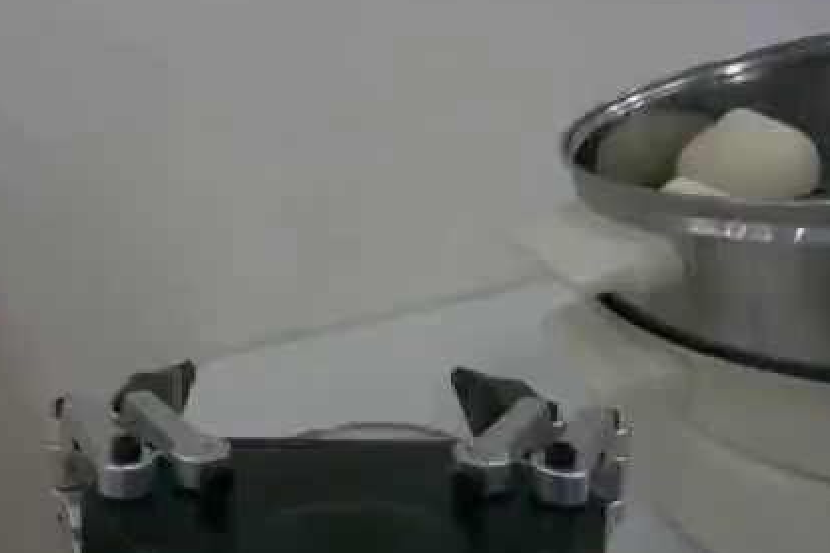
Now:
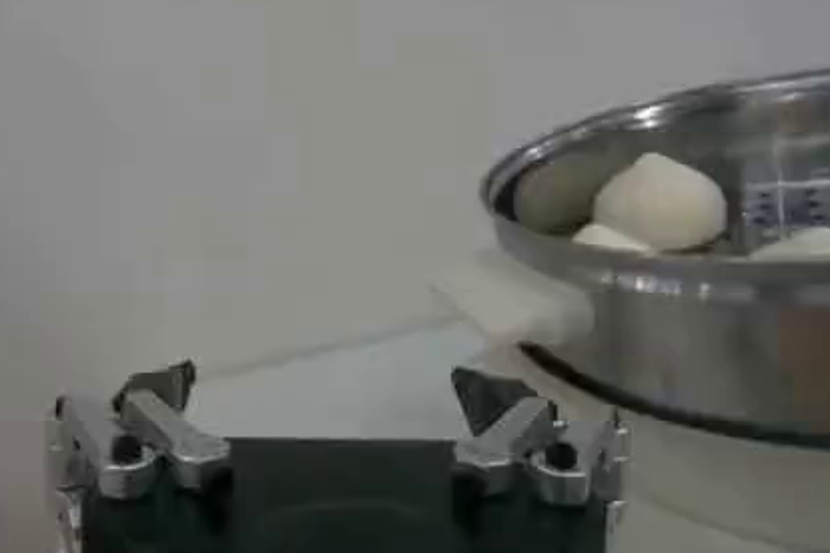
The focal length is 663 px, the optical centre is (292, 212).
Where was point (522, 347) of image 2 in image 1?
[602, 299]
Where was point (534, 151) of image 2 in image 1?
[615, 108]
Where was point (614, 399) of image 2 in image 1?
[695, 347]
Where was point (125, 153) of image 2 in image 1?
[201, 119]
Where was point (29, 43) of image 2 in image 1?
[110, 14]
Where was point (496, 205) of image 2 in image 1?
[576, 158]
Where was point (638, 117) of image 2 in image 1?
[727, 72]
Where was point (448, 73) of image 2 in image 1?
[522, 33]
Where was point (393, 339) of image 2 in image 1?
[464, 301]
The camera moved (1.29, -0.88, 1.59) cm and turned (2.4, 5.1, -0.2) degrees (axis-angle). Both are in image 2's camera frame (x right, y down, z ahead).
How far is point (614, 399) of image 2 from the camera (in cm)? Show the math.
Match in image 1: (695, 347)
Lens distortion: small
Without the rotation = (695, 347) rotated by (-2.4, -5.1, 0.2) degrees = (621, 370)
Parallax in y = 370 - 399 = -29 px
Pixels from centre = 370 - 212 = 158 px
Depth = (focal length × move down - pixels from centre × move ahead) / parallax = (663 × (-0.88) - 158 × 1.59) / (-29) = (-583.44 - 251.22) / (-29) = -834.66 / (-29) = 28.8 cm
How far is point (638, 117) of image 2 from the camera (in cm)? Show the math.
Match in image 1: (727, 72)
Lens distortion: small
Without the rotation = (727, 72) rotated by (-2.4, -5.1, 0.2) degrees = (645, 109)
Parallax in y = 109 - 117 = -8 px, too small to triangulate
Depth by eye ≈ 43.6 cm
